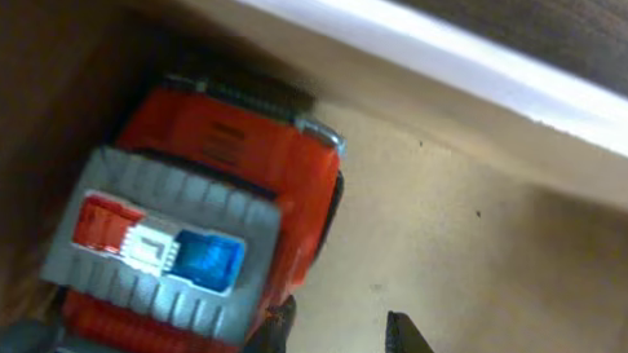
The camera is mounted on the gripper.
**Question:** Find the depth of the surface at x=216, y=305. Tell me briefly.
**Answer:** The depth is 7.9 cm.

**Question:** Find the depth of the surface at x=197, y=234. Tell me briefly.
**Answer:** I'd say 7.7 cm.

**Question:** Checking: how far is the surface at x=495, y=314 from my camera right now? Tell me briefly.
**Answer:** About 15.0 cm from the camera.

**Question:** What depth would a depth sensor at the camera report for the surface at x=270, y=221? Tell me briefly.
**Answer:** I'd say 8.2 cm.

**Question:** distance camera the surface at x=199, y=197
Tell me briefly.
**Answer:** Depth: 8.2 cm.

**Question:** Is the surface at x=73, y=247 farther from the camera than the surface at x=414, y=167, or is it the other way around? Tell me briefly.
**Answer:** That's the surface at x=414, y=167.

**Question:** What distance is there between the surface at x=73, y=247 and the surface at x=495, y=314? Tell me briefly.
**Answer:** I'd say 13.7 cm.

